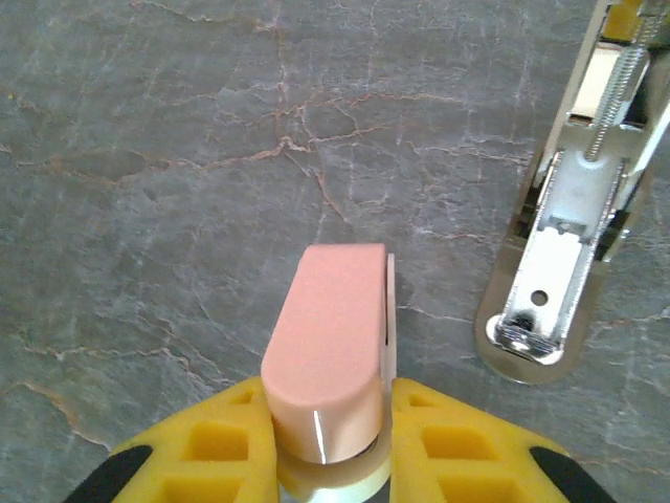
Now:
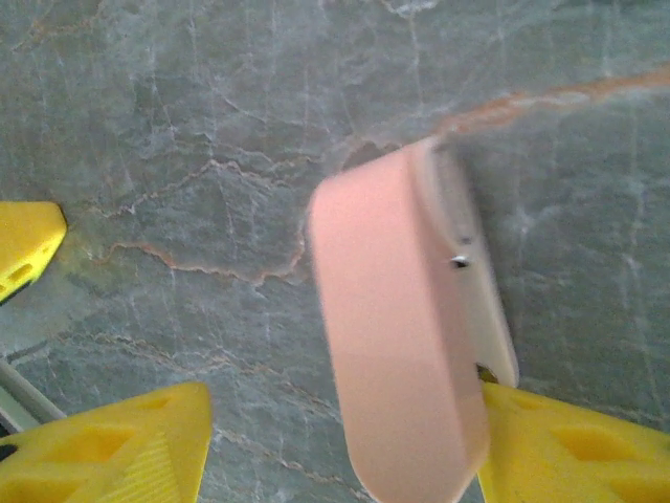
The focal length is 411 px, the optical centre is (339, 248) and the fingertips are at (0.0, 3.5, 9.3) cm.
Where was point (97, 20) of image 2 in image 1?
[115, 186]
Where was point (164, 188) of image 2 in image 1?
[106, 351]
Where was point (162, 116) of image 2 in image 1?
[135, 289]
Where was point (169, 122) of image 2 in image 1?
[139, 296]
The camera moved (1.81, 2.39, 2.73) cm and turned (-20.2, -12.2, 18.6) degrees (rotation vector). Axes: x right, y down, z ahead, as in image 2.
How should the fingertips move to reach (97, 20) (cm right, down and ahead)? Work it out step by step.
Same point in image 1: (115, 186)
Lens distortion: small
Corrected for the turn = (115, 186) rotated by (20.2, 12.2, -18.6) degrees = (173, 104)
Shift in y = 104 − 20 = 84 px
Pixels from centre = 104 − 248 = -144 px
Depth = (focal length × move down − pixels from centre × move ahead) / shift = (411 × 2.39 − (-144) × 2.73) / 84 = (982.29 − (-393.12)) / 84 = 1375.41 / 84 = 16.4 cm
Right of the camera ≈ -9.8 cm
Down from the camera ≈ -9.2 cm
Offset = (right, down, depth) − fingertips = (-9.8, -9.2, 16.4) − (0.0, 3.5, 9.3) = (-9.8, -12.7, 7.1) cm
Is that point where the fingertips would close? no
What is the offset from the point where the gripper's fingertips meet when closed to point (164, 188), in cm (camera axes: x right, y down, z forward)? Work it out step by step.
Same point in image 1: (106, 351)
Lens distortion: small
Corrected for the turn = (106, 351) rotated by (20.2, 12.2, -18.6) degrees = (234, 251)
Shift in x = 234 − 164 = 70 px
Pixels from centre = 234 − 339 = -105 px
Depth = (focal length × move right − pixels from centre × move ahead) / shift = (411 × 1.81 − (-105) × 2.73) / 70 = (743.91 − (-286.65)) / 70 = 1030.56 / 70 = 14.7 cm
Right of the camera = (x − centre x) × depth / focal length = (164 − 339) × 14.7 / 411 = -6.3 cm
Down from the camera = (y − centre y) × depth / focal length = (188 − 248) × 14.7 / 411 = -2.1 cm
Offset = (right, down, depth) − fingertips = (-6.3, -2.1, 14.7) − (0.0, 3.5, 9.3) = (-6.3, -5.6, 5.4) cm
Is that point where the fingertips would close? no
